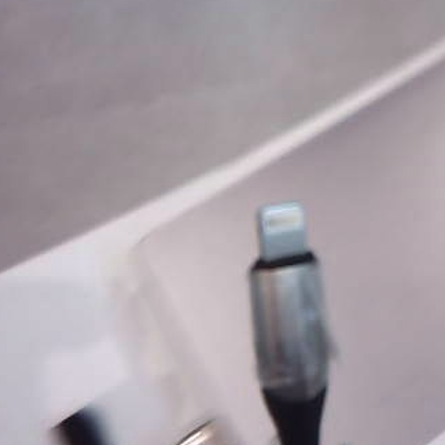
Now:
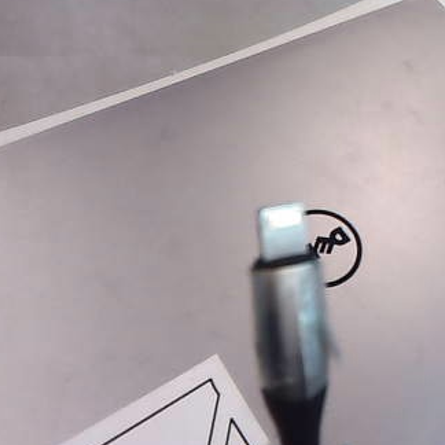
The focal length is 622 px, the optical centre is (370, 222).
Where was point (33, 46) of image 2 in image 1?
[218, 77]
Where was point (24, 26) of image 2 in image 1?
[207, 61]
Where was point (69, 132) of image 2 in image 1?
[331, 137]
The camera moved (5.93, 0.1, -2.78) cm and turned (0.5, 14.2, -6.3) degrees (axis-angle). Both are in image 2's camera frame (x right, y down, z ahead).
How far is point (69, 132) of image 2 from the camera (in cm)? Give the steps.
Same point in image 1: (331, 137)
Lens distortion: small
Corrected for the turn = (331, 137) rotated by (-0.5, -14.2, 6.3) degrees = (181, 126)
Disparity in x = 181 − 69 = 112 px
Pixels from centre = 181 − 370 = -189 px
Depth = (focal length × move right − pixels from centre × move ahead) ÷ disparity = (622 × 5.93 − (-189) × (-2.78)) ÷ 112 = (3688.46 − 525.42) ÷ 112 = 3163.04 ÷ 112 = 28.2 cm
